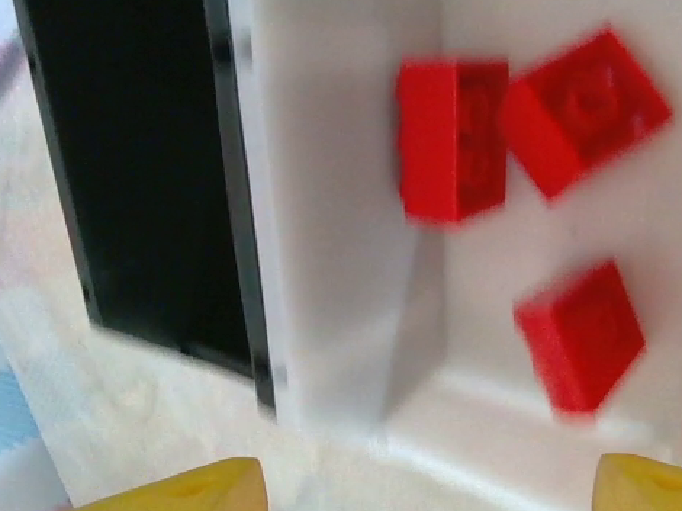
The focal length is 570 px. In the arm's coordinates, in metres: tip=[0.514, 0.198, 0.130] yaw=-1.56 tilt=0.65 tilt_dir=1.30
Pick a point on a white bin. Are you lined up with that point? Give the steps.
White bin: at (324, 211)
Spot straight below the gripper: (603, 325)
Offset right in the image ≈ -0.076 m
Offset up in the image ≈ 0.030 m
Image right, in the arm's axes = (cos(yaw), sin(yaw)) = (cos(-1.56), sin(-1.56)) = (0.011, -1.000)
Image up, in the arm's axes = (-sin(yaw), cos(yaw)) = (1.000, 0.011)
Move = offset right · image right + offset up · image up = -0.076 · (0.011, -1.000) + 0.030 · (1.000, 0.011) = (0.029, 0.076) m
New position = tip + move = (0.514, 0.198) + (0.029, 0.076) = (0.543, 0.274) m
Length of the move = √(0.029² + 0.076²) = 0.081 m
Lined up (within 0.02 m)? 0.081 ≥ 0.02, so no
